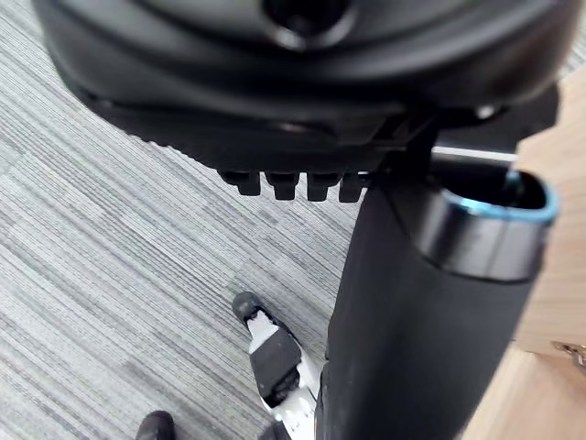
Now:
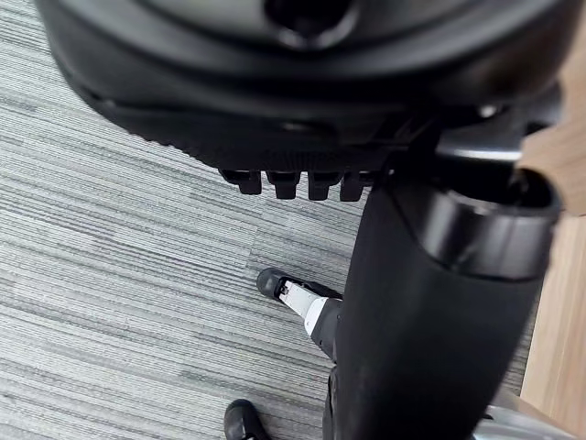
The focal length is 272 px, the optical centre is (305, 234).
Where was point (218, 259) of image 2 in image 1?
[204, 271]
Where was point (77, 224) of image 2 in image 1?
[95, 194]
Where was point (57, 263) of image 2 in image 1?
[60, 221]
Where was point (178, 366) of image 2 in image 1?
[126, 355]
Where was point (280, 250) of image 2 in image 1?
[262, 283]
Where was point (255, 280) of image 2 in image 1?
[228, 301]
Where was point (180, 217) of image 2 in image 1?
[187, 223]
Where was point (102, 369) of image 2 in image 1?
[55, 332]
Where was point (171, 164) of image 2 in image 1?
[199, 176]
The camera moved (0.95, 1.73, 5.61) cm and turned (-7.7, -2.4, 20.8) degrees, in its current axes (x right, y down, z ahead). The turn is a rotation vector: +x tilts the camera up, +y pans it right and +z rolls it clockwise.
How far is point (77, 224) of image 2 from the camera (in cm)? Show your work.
Match in image 1: (95, 194)
Lens distortion: small
With the camera's turn undone = (95, 194) rotated by (7.7, 2.4, -20.8) degrees = (104, 233)
Parallax in x = 104 − 77 = 27 px
Pixels from centre = 104 − 305 = -201 px
Depth = (focal length × move right − pixels from centre × move ahead) / parallax = (272 × 0.95 − (-201) × 5.61) / 27 = (258.4 − (-1127.61)) / 27 = 1386.01 / 27 = 51.3 cm
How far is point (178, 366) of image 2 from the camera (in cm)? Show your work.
Match in image 1: (126, 355)
Lens distortion: small
With the camera's turn undone = (126, 355) rotated by (7.7, 2.4, -20.8) degrees = (195, 360)
Parallax in x = 195 − 178 = 17 px
Pixels from centre = 195 − 305 = -110 px
Depth = (focal length × move right − pixels from centre × move ahead) / parallax = (272 × 0.95 − (-110) × 5.61) / 17 = (258.4 − (-617.1)) / 17 = 875.5 / 17 = 51.5 cm
